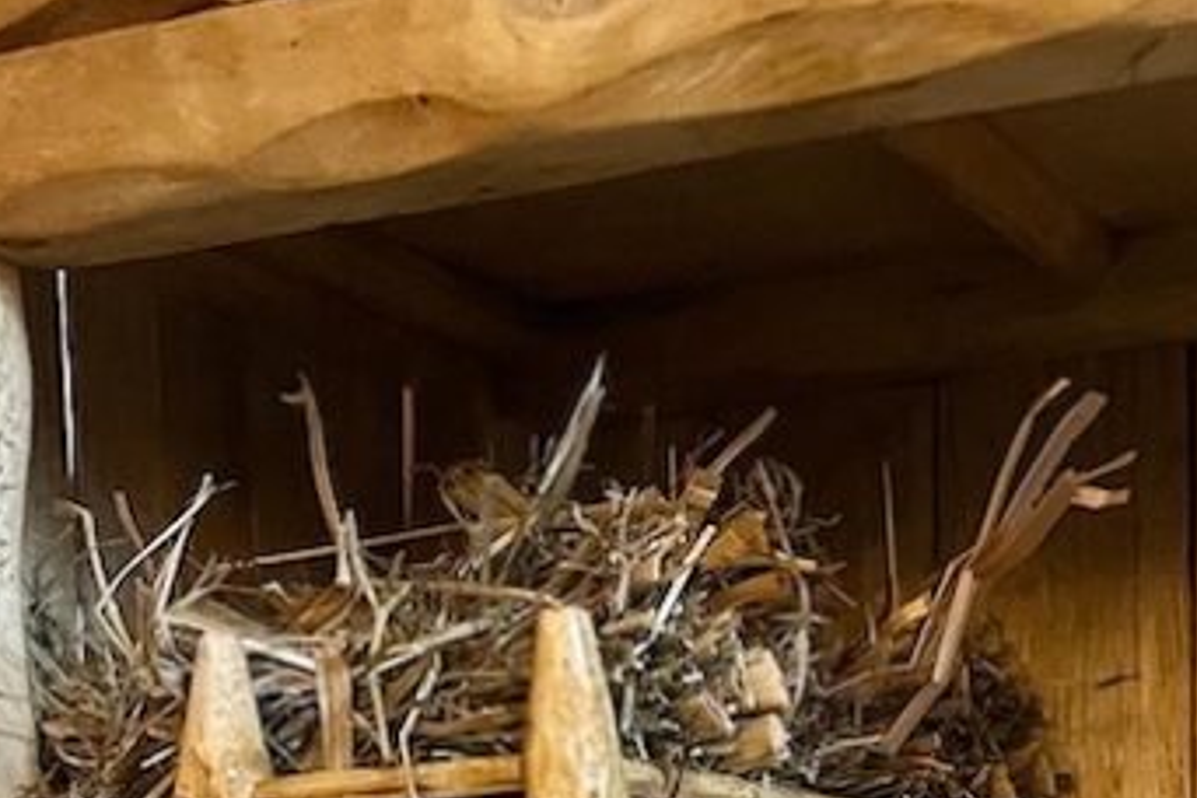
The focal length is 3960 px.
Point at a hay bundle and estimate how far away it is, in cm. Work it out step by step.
Position in the image: (677, 684)
Opposite edges: (36, 673), (1034, 726)
Apparent size = sqrt((1034 - 36)**2 + (726 - 673)**2) = 999 px
True size ~ 14.2 cm
Depth = focal length * true size / apparent size = 3960 * 14.2 / 999 = 56.3 cm
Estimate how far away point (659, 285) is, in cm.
66.8
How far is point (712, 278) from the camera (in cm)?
66.3
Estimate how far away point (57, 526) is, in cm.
59.7
